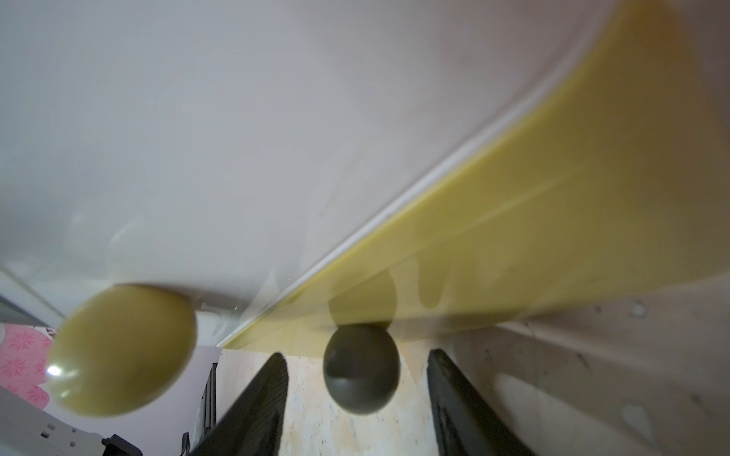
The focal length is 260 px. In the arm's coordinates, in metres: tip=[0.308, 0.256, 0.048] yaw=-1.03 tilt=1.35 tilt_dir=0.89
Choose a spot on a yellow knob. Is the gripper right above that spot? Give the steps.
Yellow knob: pixel (120, 352)
Going straight down, the gripper lands at: (359, 367)
Gap right in the image ~ 0.008 m (measured in the arm's xy plane; from this camera angle, the point appears left of the landing spot)
Gap up in the image ~ -0.007 m (measured in the arm's xy plane; from this camera angle, the point appears above the landing spot)
Image right, in the arm's axes = (cos(yaw), sin(yaw)) = (cos(-1.03), sin(-1.03)) = (0.515, -0.857)
Image up, in the arm's axes = (-sin(yaw), cos(yaw)) = (0.857, 0.515)
Move = gap right * image right + gap up * image up = 0.008 * (0.515, -0.857) + (-0.007) * (0.857, 0.515) = (-0.002, -0.010) m
New position = tip + move = (0.308, 0.256) + (-0.002, -0.010) = (0.306, 0.246) m
Distance to move = sqrt((-0.002)**2 + (-0.010)**2) = 0.010 m
Lined up (within 0.02 m)? 0.010 < 0.02, so yes
